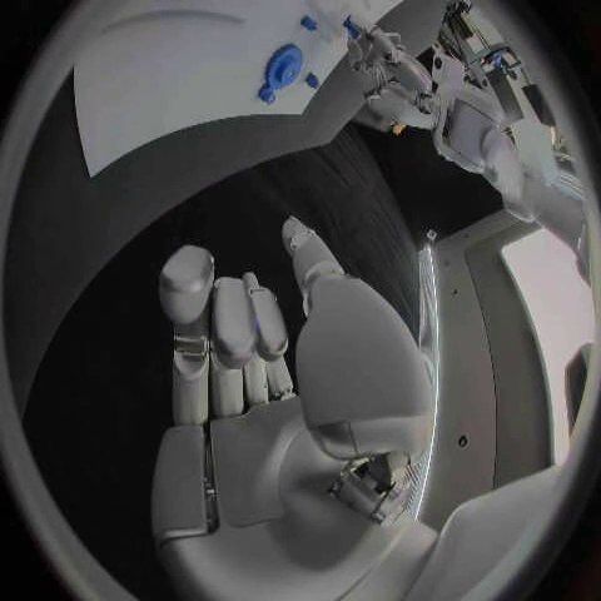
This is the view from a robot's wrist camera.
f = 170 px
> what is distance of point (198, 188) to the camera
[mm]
Approximately 258 mm.
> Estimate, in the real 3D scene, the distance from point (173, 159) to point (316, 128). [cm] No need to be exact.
Around 45 cm.
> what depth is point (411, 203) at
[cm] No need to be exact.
Looks like 213 cm.
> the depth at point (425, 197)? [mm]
Roughly 1997 mm from the viewpoint.
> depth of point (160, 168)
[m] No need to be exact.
That's 0.15 m.
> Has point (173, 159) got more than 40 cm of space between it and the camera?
nope
